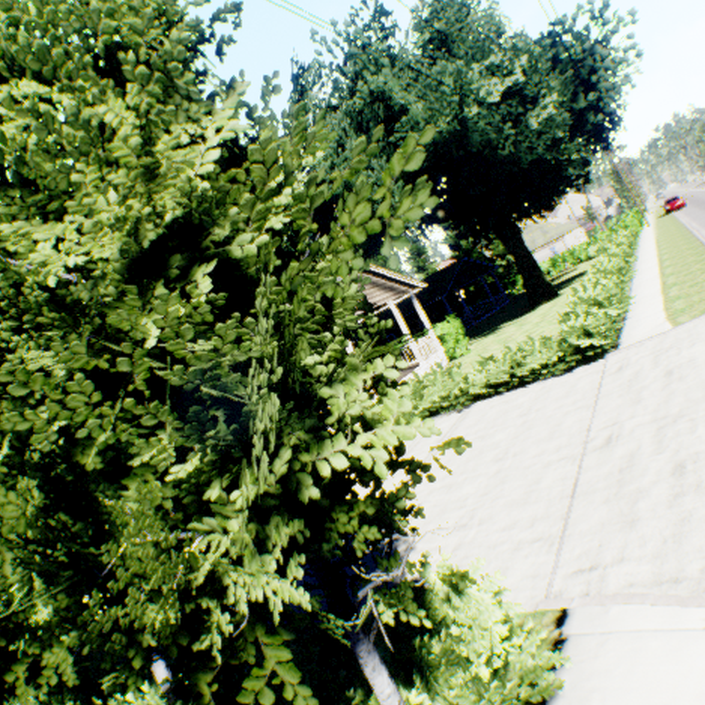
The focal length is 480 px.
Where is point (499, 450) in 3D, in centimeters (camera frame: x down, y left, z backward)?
(211, -318, -1093)

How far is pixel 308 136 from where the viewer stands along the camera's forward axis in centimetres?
246

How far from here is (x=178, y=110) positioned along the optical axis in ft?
9.14

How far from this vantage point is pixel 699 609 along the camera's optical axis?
4582 millimetres

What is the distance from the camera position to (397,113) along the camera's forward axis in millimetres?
28023

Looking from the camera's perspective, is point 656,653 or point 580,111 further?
point 580,111

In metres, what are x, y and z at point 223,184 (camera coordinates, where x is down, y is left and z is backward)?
(-0.88, 0.68, -2.42)

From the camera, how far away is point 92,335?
2930 mm

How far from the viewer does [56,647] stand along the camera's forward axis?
2955 millimetres

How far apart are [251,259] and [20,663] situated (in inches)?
178

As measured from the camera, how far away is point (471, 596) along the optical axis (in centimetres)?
503

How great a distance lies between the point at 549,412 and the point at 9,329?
11529 mm

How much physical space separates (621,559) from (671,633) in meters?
1.29

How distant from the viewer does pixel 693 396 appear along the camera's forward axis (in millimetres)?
8806

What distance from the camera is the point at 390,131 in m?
28.4

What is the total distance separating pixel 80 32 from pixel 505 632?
18.4 ft

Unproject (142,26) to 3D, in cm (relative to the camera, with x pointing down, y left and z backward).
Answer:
(-136, 88, -189)

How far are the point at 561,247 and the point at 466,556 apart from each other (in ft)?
256

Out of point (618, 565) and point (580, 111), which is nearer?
point (618, 565)

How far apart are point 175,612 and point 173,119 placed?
8.85ft

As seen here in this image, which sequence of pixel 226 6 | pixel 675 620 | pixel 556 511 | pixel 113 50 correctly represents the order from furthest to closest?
pixel 556 511 → pixel 675 620 → pixel 226 6 → pixel 113 50

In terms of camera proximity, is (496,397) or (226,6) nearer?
(226,6)

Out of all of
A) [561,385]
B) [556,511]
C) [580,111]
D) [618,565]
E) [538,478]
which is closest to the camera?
[618,565]
